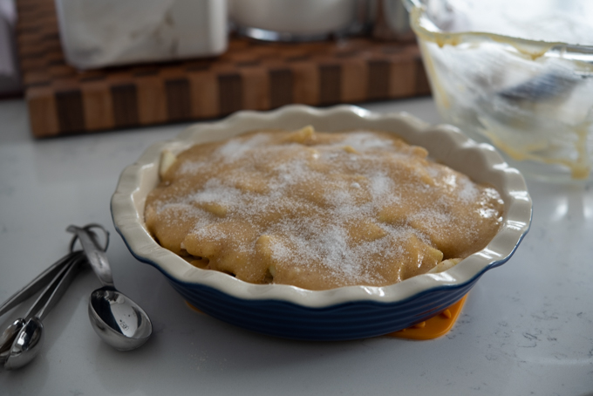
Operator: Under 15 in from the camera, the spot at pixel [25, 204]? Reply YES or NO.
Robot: NO
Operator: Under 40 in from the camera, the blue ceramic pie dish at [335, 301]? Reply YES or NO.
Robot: YES
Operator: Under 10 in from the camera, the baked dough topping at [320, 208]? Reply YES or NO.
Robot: NO
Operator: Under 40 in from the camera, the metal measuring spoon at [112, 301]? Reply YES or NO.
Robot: YES
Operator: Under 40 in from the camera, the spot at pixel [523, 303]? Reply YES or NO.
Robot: YES
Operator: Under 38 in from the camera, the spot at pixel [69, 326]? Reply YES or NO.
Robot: YES
